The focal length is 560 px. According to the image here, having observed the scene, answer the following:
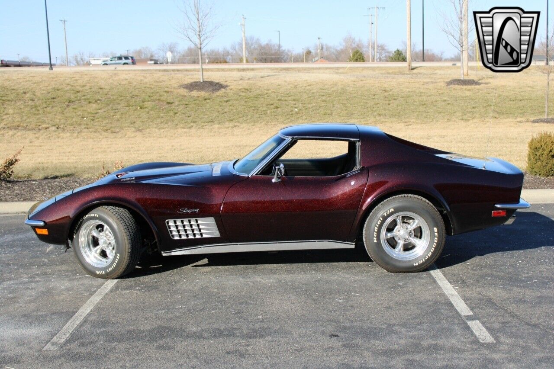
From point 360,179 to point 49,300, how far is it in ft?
9.75

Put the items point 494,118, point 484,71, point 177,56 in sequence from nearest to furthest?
point 494,118, point 484,71, point 177,56

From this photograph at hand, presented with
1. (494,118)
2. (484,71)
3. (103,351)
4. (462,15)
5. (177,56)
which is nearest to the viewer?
(103,351)

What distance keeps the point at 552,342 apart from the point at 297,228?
2.32m

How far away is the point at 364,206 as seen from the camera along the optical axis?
204 inches

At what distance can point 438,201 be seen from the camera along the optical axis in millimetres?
5258

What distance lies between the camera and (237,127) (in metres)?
23.8

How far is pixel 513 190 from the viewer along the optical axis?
537 centimetres

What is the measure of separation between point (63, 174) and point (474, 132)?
48.1ft

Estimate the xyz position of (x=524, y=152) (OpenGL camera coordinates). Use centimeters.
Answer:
(674, 87, -1516)

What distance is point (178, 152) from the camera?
1720cm

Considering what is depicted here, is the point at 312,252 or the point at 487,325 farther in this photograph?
the point at 312,252

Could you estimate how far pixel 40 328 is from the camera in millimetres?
4219

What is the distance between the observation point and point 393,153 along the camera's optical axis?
211 inches

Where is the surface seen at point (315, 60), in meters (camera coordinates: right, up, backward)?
(5.37, 17.36, -78.06)

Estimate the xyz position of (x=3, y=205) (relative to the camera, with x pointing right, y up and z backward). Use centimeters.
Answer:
(-421, -33, -855)

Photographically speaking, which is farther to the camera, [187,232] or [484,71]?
[484,71]

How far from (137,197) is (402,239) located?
2521 millimetres

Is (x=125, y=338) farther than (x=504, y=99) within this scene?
No

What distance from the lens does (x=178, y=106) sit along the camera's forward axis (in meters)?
27.2

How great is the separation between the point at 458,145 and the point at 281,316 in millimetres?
13890

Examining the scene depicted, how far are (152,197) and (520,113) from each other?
24.2 meters

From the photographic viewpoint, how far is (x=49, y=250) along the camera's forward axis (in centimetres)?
642
